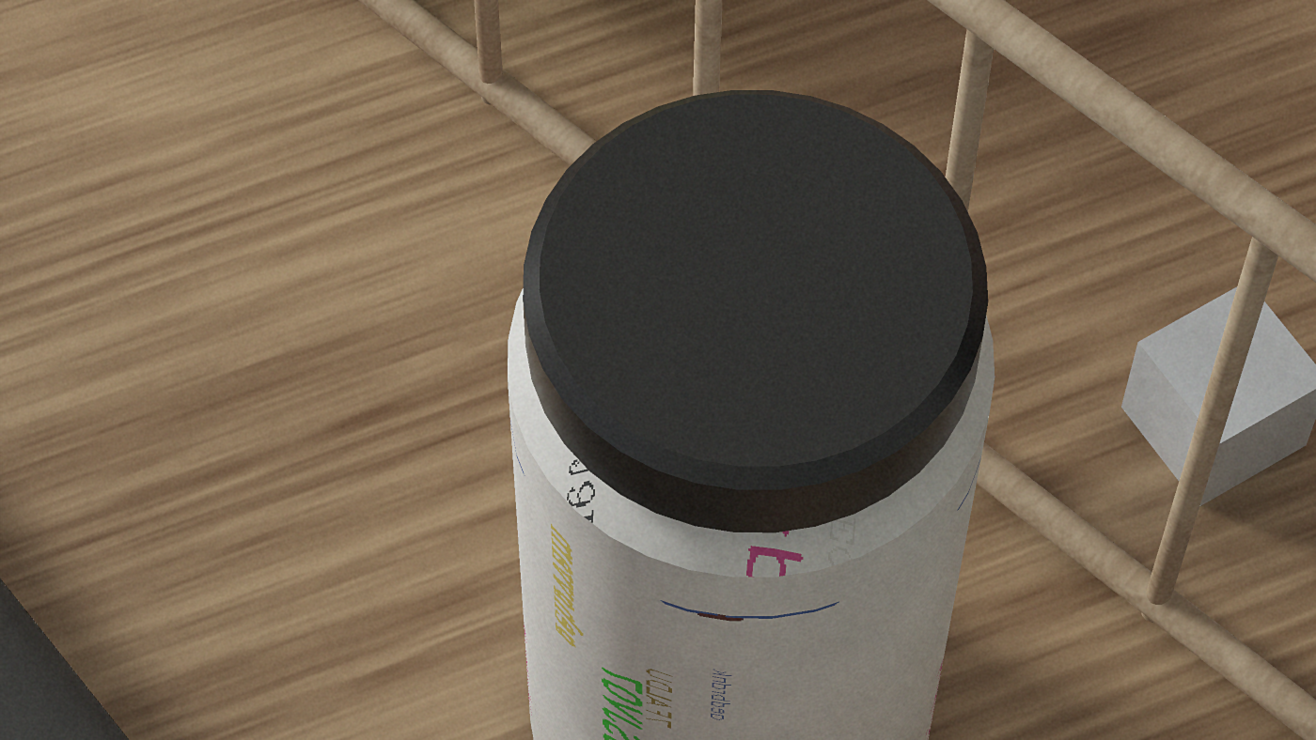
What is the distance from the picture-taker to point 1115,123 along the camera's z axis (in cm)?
43.9

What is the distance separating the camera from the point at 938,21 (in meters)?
0.587

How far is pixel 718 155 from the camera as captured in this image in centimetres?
41.6

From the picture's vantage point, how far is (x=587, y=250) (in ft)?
1.344

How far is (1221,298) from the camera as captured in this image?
536 millimetres

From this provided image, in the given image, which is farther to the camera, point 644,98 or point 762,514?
point 644,98

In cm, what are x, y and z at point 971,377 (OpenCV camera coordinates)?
(3.7, 0.1, 40.9)

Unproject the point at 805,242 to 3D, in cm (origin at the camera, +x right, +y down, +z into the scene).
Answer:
(1.7, -1.5, 41.0)

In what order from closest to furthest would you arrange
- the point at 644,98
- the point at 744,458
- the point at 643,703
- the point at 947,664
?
1. the point at 744,458
2. the point at 643,703
3. the point at 947,664
4. the point at 644,98

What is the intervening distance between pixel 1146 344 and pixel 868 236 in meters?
0.132

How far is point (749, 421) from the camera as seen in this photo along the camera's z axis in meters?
0.399

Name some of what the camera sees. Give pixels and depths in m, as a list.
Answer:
- cube (1258, 407): 0.527 m

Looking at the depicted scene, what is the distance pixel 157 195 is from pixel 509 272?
0.060 m

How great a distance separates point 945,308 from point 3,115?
0.225 metres

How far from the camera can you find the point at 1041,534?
536 millimetres

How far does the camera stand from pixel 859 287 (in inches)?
16.04

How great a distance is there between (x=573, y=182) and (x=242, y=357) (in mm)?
152

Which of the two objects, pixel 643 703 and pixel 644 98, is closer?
pixel 643 703
